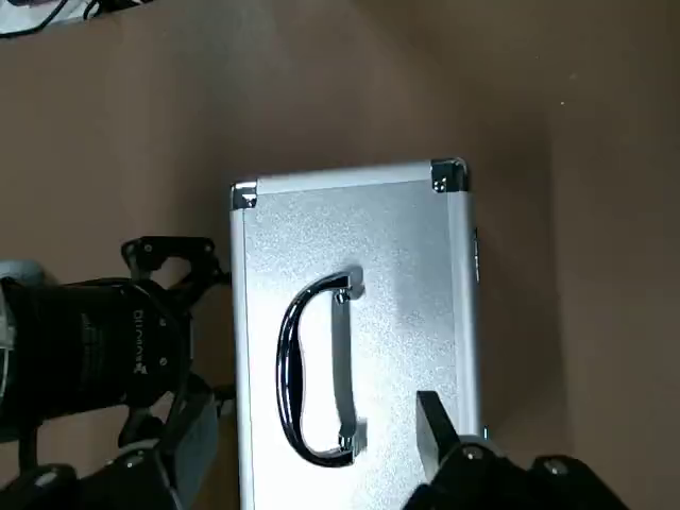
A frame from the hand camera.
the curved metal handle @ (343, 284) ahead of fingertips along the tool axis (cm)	9.5
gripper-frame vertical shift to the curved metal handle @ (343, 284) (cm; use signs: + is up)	2.7
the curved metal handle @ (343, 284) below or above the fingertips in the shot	above
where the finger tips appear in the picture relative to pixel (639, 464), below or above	above
